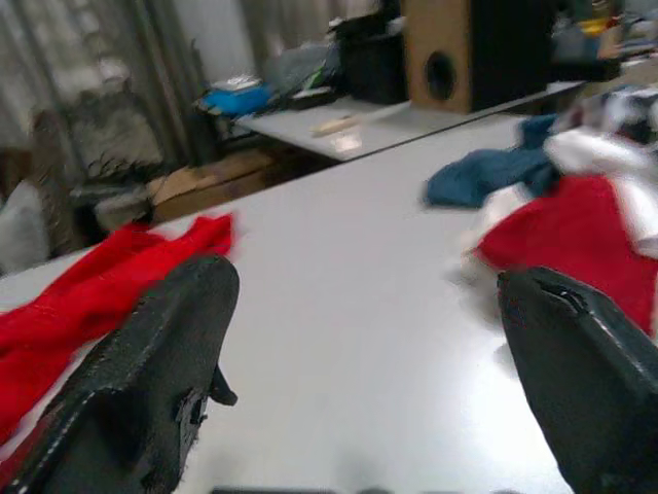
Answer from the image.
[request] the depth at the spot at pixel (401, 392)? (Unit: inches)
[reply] About 11.5in from the camera.
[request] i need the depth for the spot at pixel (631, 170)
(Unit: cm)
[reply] The spot at pixel (631, 170) sits about 30.8cm away.
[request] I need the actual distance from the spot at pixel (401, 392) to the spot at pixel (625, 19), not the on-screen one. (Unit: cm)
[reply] Straight line: 116.9cm.
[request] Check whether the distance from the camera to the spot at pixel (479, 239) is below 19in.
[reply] yes
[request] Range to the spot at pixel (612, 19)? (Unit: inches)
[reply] It's roughly 39.3in from the lens.
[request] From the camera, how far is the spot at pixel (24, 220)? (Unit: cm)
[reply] 111.5cm.
